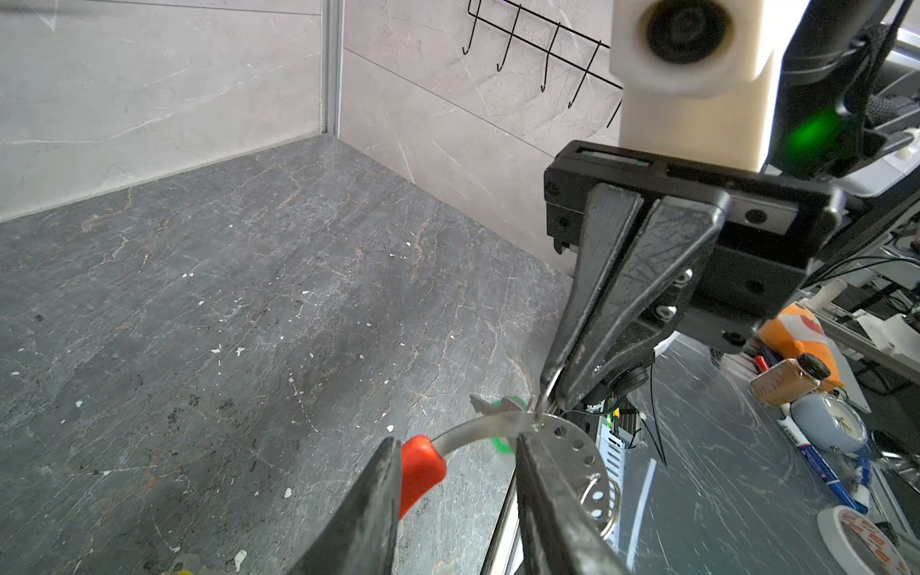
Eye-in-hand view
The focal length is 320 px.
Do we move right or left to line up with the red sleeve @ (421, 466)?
Left
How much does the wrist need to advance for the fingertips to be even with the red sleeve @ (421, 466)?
0.5 cm
